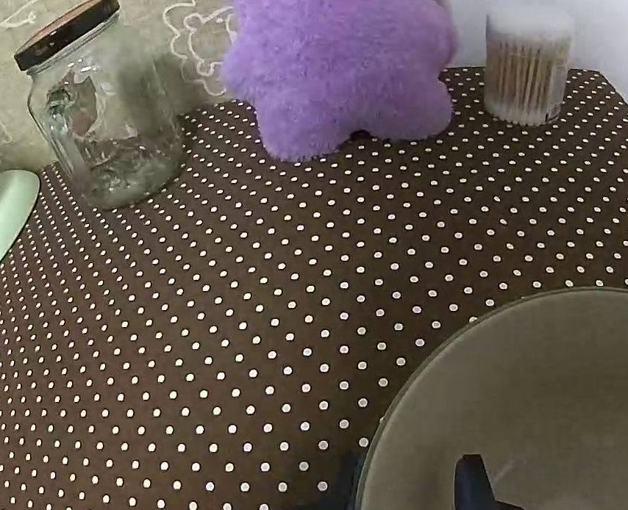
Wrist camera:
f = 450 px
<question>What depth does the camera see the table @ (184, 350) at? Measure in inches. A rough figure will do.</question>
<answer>The depth is 8 in.</answer>
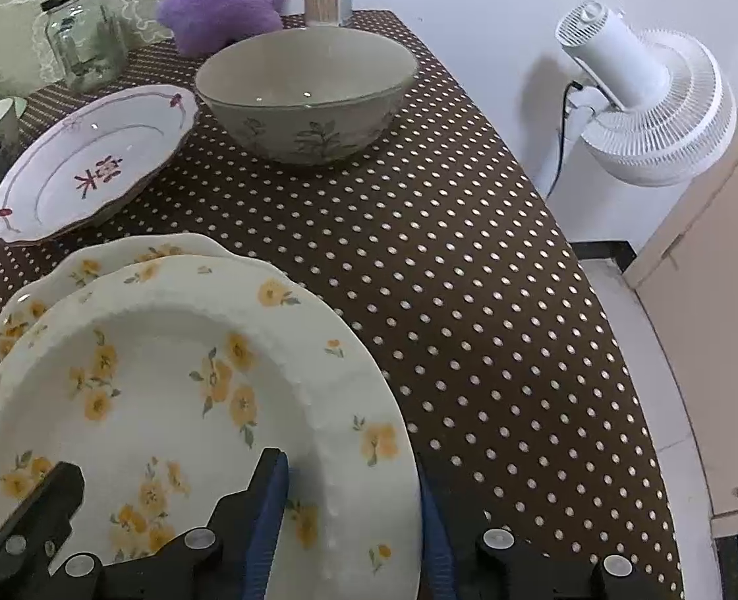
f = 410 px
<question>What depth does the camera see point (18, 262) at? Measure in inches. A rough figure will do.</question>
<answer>The depth is 8 in.</answer>
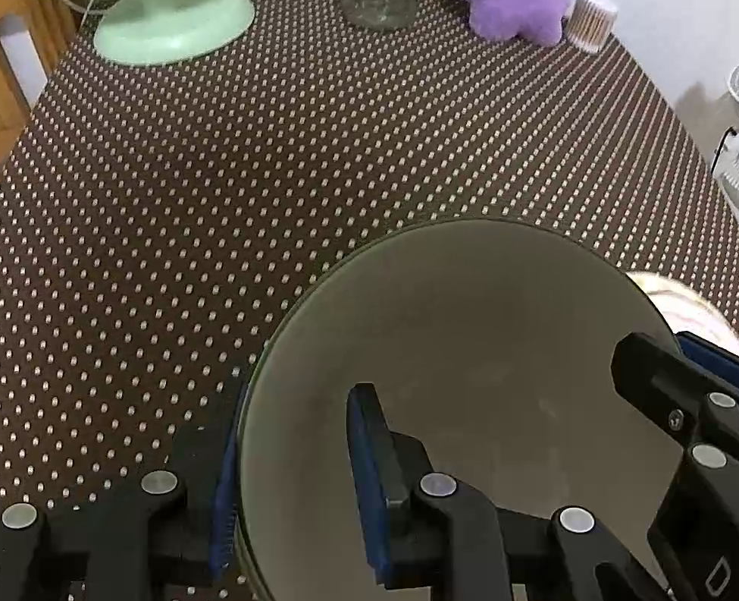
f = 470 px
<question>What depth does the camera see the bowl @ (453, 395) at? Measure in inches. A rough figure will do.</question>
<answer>The depth is 6 in.</answer>
